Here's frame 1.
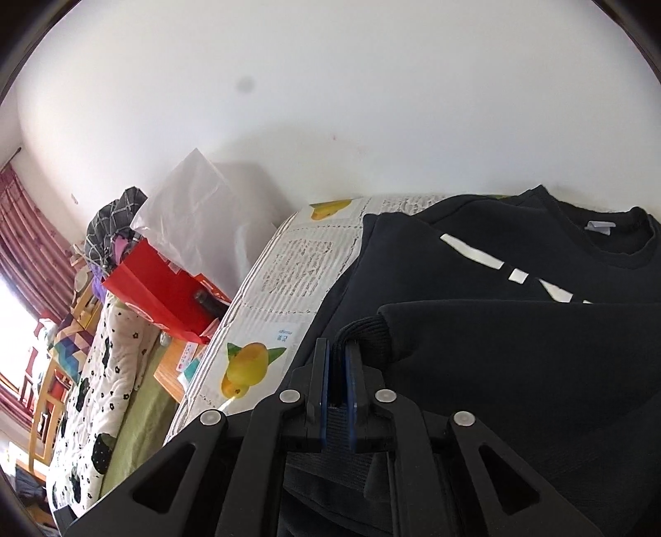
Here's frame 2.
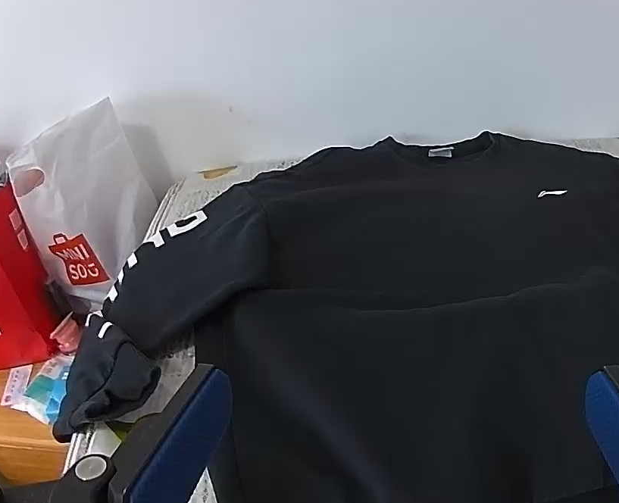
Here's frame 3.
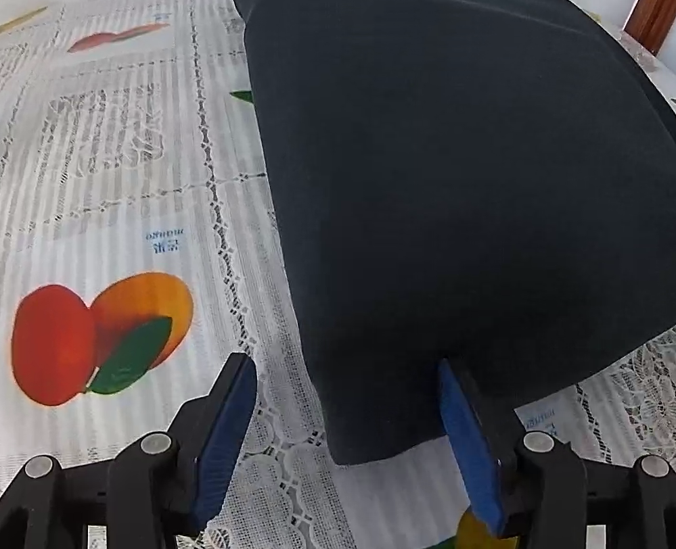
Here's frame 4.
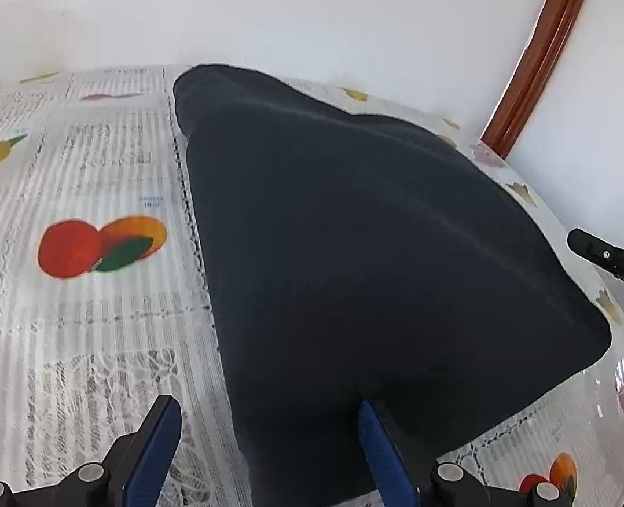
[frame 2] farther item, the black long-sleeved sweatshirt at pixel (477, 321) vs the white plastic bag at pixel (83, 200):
the white plastic bag
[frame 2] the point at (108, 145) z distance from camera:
65.2 cm
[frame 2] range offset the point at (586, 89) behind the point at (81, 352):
22.7 cm
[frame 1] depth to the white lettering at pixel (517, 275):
17.5 cm
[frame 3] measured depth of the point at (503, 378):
12.1 cm
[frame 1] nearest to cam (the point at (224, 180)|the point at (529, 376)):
the point at (529, 376)
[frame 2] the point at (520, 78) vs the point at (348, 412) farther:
the point at (520, 78)
